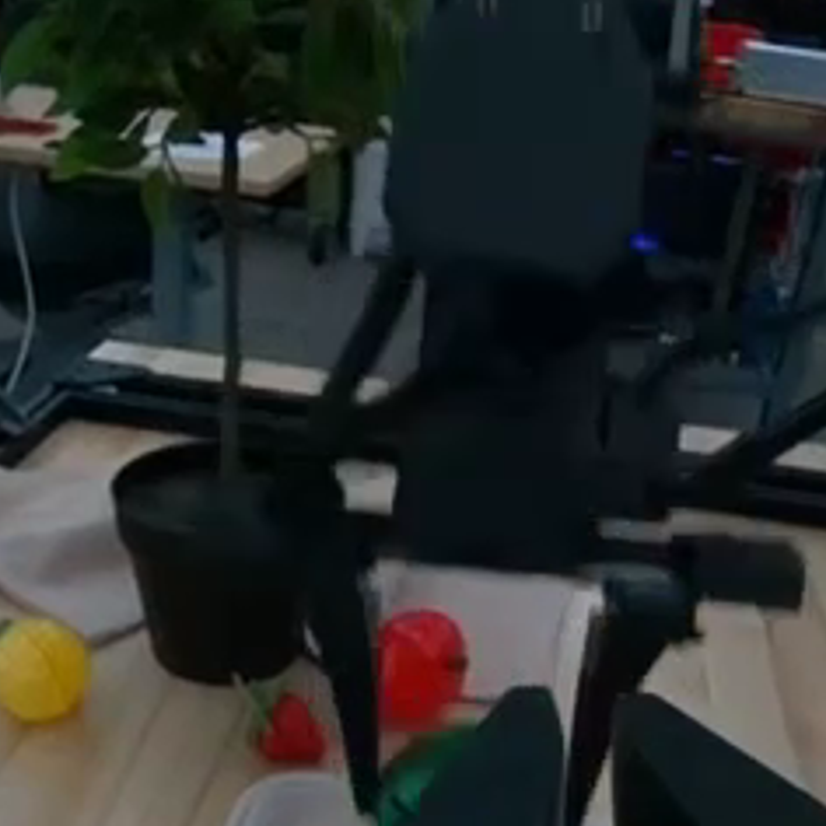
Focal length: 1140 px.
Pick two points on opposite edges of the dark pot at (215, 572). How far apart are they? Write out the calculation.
Real size: about 13.3 cm
Opposite edges: (177, 447), (243, 676)
Size in the image = sqrt((243 - 177)^2 + (676 - 447)^2) = 238 px
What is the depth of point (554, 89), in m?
0.254
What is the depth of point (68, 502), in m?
0.737
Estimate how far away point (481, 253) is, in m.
0.253
